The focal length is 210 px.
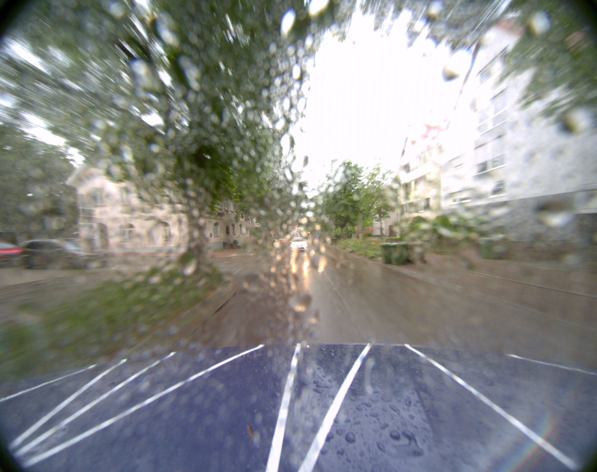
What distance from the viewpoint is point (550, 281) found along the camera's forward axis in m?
6.44

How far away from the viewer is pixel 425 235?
1778 centimetres

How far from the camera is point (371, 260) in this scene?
1299cm

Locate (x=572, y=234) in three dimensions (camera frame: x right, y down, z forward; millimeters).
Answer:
(13035, -160, 10032)

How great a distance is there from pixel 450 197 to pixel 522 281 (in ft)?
48.5

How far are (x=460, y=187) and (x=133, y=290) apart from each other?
72.8 ft

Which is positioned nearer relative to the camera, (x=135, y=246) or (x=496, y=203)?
(x=496, y=203)

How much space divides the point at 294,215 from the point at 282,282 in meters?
17.0

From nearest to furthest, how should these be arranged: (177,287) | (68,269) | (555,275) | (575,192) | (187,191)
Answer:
1. (177,287)
2. (187,191)
3. (555,275)
4. (575,192)
5. (68,269)

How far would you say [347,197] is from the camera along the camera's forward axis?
25.7 meters

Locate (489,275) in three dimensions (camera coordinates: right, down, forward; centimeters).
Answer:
(687, 134, 758)

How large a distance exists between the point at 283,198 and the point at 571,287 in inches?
814

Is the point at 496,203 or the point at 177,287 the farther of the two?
the point at 496,203

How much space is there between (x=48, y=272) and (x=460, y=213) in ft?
91.0

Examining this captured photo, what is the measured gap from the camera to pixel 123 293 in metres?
4.62

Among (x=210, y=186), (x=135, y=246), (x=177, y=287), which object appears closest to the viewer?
(x=210, y=186)

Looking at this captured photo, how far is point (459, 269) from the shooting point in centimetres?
892

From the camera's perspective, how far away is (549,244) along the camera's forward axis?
9.99 metres

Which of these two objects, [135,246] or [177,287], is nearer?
[177,287]

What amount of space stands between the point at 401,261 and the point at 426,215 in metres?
15.8

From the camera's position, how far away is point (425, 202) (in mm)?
22682

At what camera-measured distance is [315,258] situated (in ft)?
49.9

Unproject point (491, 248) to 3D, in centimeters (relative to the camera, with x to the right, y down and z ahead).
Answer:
(931, 48, 1017)
